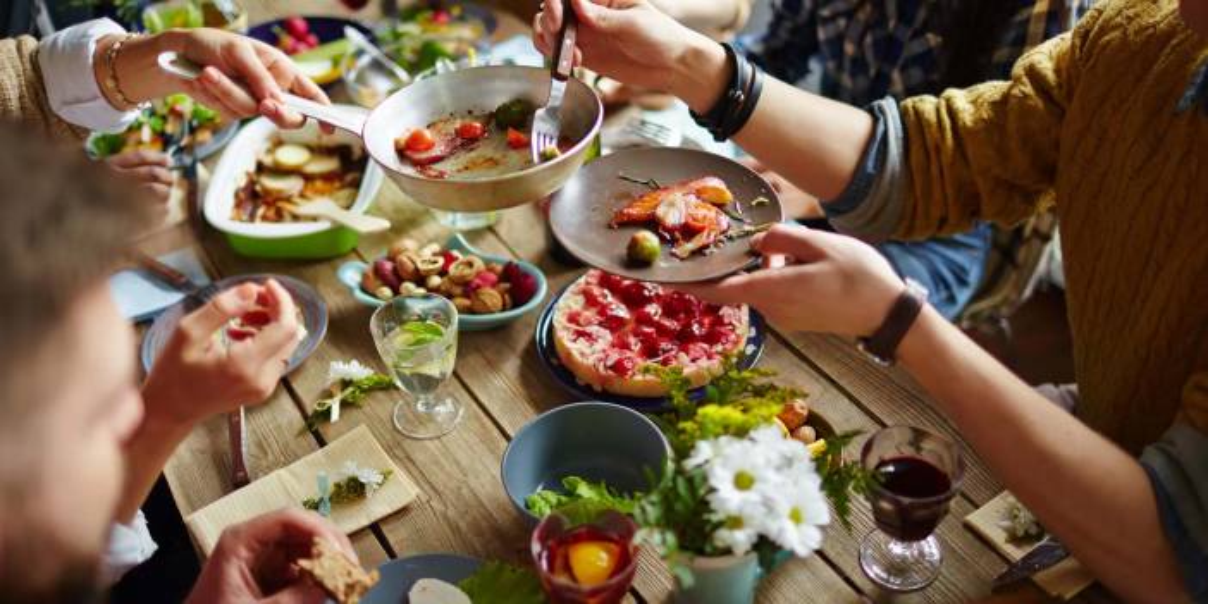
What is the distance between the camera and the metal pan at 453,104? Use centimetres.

Approximately 156.7 cm.

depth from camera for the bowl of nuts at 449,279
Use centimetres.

It's 160.3 cm away.

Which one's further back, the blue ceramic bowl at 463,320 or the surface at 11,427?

The blue ceramic bowl at 463,320, I'd say.

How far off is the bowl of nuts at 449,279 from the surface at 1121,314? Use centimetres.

It comes to 69.3 cm.

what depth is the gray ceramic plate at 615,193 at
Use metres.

It's 1.562 m away.

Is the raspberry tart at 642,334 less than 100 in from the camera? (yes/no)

Yes

